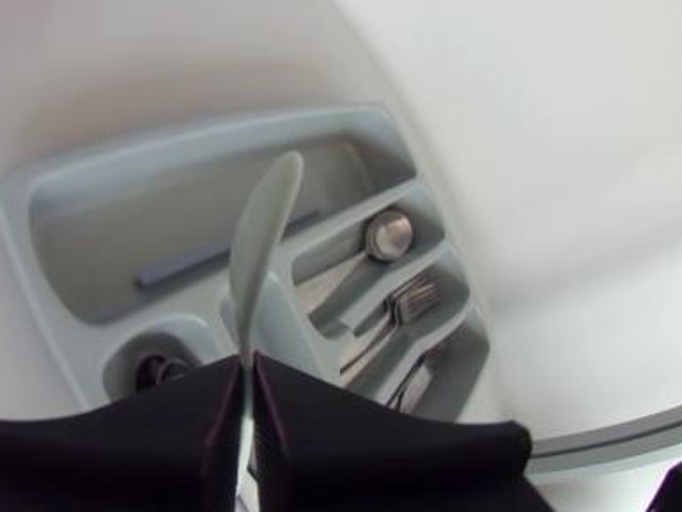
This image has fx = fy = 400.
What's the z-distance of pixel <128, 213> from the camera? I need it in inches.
about 7.9 in
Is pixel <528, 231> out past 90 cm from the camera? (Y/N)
N
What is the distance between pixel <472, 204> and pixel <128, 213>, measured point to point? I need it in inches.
about 22.7 in
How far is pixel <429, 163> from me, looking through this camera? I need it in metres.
about 0.623 m
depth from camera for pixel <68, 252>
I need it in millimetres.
about 168 mm
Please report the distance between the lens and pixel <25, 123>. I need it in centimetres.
about 16.4 cm
